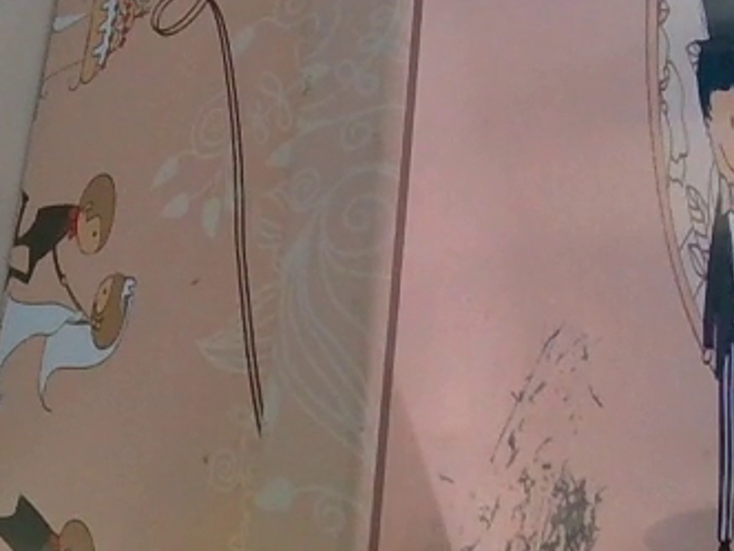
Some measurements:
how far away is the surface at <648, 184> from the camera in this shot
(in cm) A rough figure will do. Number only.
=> 15
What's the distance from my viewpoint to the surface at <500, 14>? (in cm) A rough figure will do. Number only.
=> 11
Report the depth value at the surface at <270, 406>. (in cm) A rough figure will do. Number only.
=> 10
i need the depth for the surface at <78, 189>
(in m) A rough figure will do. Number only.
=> 0.14
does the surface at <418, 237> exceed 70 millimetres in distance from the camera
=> Yes
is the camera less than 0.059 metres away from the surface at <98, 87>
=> No
